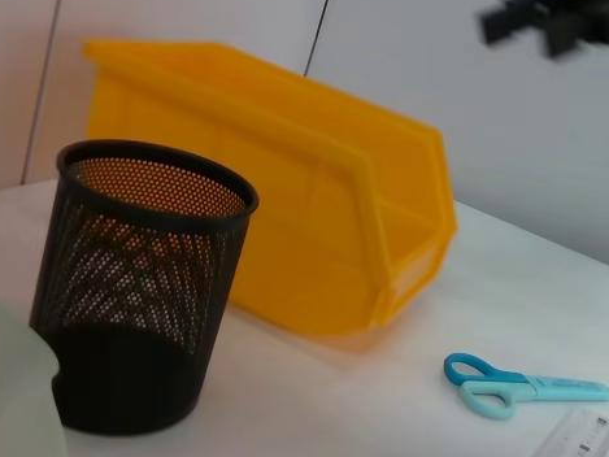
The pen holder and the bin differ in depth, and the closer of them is the pen holder.
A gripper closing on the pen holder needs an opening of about 7 cm.
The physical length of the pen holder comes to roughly 13 cm.
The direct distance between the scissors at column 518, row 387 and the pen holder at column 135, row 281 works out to 25 cm.
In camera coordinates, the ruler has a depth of 42 cm.
